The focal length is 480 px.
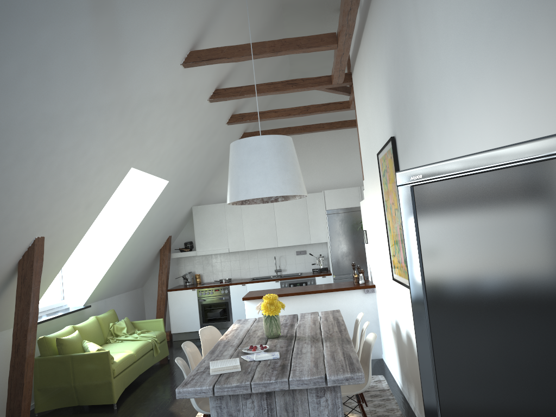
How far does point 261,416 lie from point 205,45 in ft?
12.5

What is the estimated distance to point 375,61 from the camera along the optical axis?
425 centimetres

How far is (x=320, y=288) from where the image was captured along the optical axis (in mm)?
6219

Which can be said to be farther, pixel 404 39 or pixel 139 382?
pixel 139 382

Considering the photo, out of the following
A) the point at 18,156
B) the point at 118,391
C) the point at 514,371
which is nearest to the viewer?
the point at 514,371

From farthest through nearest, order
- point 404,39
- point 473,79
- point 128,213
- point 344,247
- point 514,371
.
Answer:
point 344,247 > point 128,213 > point 404,39 > point 473,79 > point 514,371

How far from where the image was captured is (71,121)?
3.86m

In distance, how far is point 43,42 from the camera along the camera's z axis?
306 centimetres

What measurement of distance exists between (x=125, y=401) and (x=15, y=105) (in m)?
3.55

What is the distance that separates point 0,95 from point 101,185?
6.79 feet

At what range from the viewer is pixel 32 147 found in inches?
143

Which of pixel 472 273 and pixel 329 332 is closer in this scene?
pixel 472 273

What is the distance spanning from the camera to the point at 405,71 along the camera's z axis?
316cm

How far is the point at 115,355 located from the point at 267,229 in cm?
380

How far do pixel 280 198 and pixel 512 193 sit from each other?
12.2ft

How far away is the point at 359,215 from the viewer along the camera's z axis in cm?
833

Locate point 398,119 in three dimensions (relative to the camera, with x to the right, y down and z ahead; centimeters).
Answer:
(88, -65, 353)

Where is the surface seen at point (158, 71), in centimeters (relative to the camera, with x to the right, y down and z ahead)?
(-115, -132, 463)

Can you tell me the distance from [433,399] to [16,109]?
3.25 m

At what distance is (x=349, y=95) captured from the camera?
6.76m

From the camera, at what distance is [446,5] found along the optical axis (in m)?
2.21

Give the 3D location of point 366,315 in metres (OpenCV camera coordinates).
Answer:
(1.11, 1.34, 6.03)

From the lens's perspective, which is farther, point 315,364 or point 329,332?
point 329,332
